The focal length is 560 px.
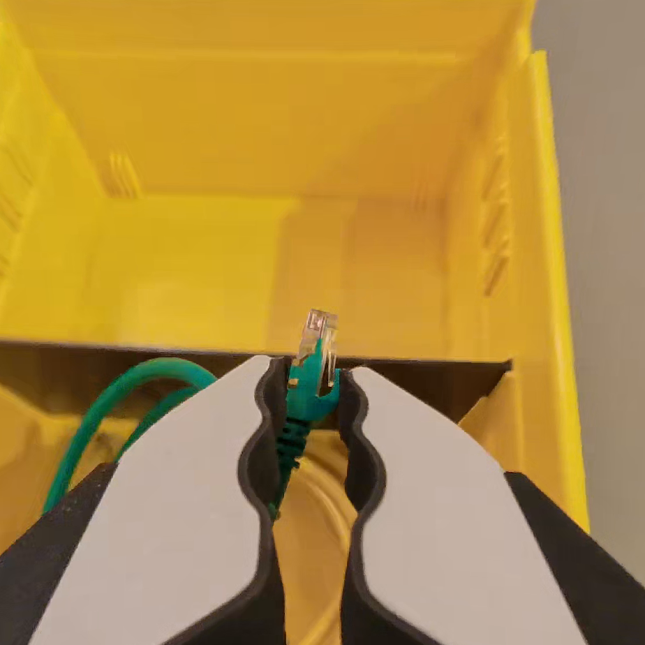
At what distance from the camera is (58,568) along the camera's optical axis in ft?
0.226

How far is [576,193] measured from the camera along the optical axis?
0.318 meters

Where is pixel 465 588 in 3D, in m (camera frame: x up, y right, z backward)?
(-0.035, 0.018, -0.068)

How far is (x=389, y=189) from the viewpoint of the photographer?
307 mm

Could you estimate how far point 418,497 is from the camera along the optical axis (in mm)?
84

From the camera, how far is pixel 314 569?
21.9 cm

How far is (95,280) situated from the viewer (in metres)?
0.292

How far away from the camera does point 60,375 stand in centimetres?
21.2

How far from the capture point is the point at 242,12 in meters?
0.246

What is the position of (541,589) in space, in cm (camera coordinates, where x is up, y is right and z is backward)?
(-3.5, 2.8, -6.9)

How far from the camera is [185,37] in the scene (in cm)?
25.4
